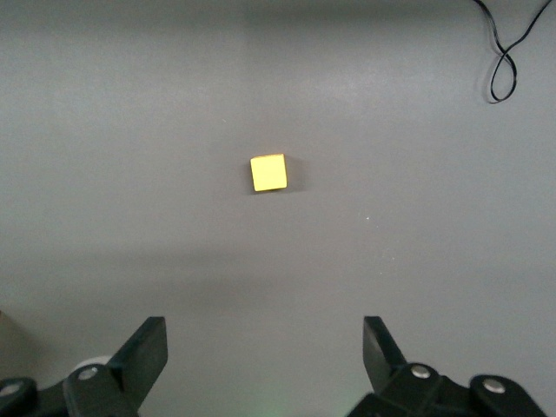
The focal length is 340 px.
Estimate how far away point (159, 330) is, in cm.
14.5
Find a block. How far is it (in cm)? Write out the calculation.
Position in the image: (267, 167)
Edge pixels: (267, 155), (271, 189)
Apparent size = √((271 - 267)² + (189 - 155)²) = 34 px
Physical size ≈ 5.3 cm
Distance = focal length × physical size / apparent size = 340 × 5.3 / 34 = 53.0 cm
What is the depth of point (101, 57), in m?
0.536
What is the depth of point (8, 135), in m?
0.565
